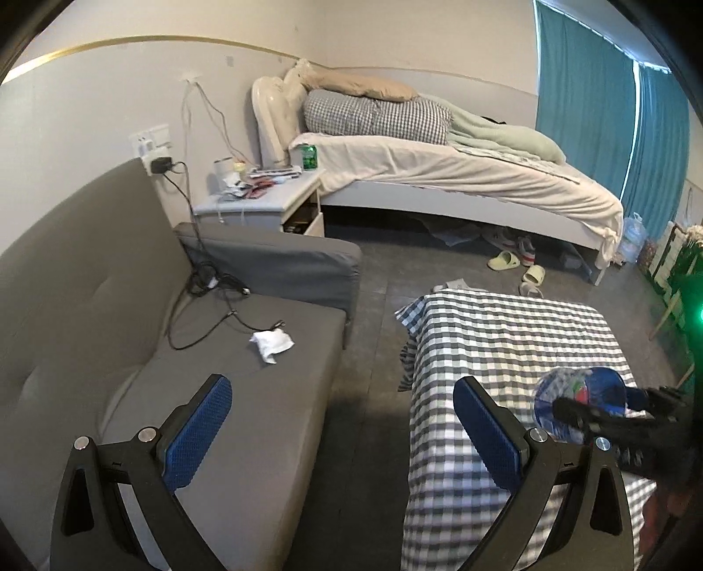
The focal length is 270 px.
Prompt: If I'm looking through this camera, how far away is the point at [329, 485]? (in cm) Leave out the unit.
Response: 59.8

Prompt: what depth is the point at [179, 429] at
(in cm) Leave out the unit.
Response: 6.9

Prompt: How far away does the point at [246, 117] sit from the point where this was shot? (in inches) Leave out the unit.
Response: 40.1

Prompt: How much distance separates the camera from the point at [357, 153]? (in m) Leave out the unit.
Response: 1.141

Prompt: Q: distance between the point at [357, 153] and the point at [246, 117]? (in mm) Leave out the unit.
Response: 572

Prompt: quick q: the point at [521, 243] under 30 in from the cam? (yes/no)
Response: no

